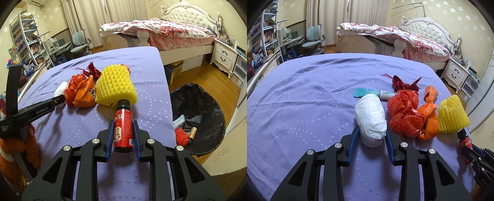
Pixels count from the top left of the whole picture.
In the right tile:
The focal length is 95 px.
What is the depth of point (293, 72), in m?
0.22
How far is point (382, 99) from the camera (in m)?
0.18
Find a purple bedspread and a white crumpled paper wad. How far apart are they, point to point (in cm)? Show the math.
Purple bedspread: at (301, 100), depth ≈ 15.5 cm
White crumpled paper wad: at (370, 120), depth ≈ 10.5 cm
Gap in the image plane ≈ 14.4 cm
Depth gap = 15.5 - 10.5 = 5.0 cm
Straight-line distance = √(gap in the image plane² + depth gap²) = √(14.4² + 5.0²) = 15.2 cm
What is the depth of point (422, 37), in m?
1.38
